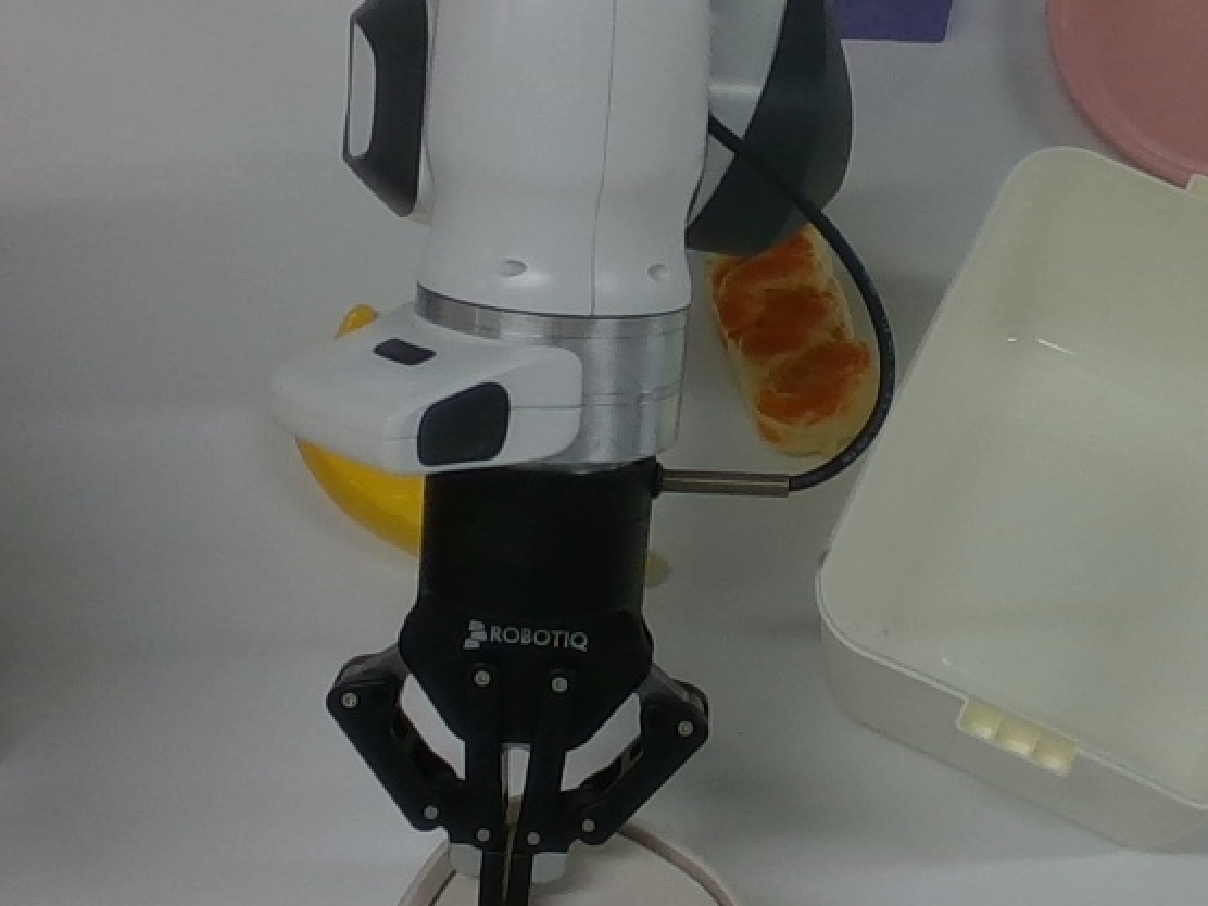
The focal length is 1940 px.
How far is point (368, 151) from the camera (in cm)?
63.8
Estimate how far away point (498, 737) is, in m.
0.645
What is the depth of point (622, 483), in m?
0.620
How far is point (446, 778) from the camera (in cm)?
66.7
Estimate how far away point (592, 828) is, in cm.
65.2
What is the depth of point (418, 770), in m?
0.647
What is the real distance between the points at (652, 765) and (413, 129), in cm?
22.5
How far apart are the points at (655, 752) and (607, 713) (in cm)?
2.1
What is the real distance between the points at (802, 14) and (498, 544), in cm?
22.3
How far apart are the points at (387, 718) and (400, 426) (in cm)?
14.0
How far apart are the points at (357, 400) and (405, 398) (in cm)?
1.5
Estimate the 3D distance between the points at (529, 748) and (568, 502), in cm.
10.0
